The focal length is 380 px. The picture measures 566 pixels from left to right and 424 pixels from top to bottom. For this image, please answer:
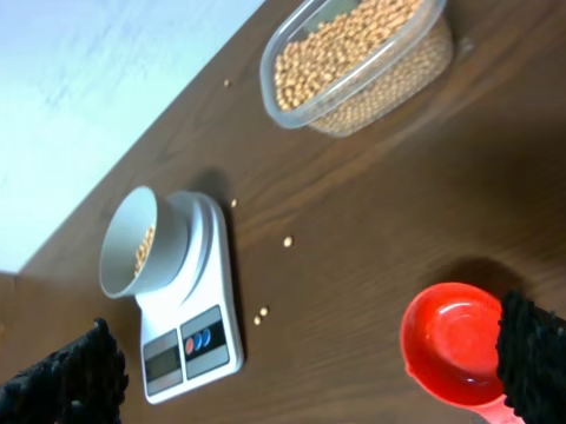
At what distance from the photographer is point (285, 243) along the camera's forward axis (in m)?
0.360

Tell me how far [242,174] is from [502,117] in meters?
0.277

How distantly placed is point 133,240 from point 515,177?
398 millimetres

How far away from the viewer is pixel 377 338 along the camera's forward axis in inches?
10.60

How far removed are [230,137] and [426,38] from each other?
0.935 ft

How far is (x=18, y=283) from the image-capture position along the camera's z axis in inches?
39.73

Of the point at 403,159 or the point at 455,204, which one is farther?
the point at 403,159

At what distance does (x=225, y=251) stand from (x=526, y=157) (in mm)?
281

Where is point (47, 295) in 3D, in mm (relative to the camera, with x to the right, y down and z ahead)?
(-491, 174, 811)

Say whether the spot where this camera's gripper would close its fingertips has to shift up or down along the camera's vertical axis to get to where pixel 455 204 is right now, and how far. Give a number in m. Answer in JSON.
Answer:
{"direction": "up", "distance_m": 0.040}

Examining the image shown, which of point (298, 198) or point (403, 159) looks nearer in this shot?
point (403, 159)

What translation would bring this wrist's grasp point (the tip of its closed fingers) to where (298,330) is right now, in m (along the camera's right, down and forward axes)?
(0.010, 0.065, 0.226)

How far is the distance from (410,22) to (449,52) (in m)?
0.060

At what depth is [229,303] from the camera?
37.0cm

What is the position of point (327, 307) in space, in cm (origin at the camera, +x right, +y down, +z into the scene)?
(3.6, 7.8, 30.8)

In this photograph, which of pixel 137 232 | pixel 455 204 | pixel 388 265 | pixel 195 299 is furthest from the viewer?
pixel 137 232

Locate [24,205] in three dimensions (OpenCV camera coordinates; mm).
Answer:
(-543, -13, 816)

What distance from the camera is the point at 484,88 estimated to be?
26.9 cm

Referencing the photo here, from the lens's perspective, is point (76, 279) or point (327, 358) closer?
point (327, 358)

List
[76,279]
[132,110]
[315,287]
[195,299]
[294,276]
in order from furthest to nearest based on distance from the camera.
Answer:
[76,279], [132,110], [195,299], [294,276], [315,287]

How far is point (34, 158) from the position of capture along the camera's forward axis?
713 mm

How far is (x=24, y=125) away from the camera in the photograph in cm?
65.1

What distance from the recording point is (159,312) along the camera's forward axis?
43.0cm

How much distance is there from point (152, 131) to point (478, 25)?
54.2 cm

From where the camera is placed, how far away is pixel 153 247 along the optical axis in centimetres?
36.8

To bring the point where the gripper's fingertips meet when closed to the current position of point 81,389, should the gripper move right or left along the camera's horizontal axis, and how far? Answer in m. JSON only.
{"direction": "left", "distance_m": 0.047}

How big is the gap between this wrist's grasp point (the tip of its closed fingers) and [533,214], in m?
0.197
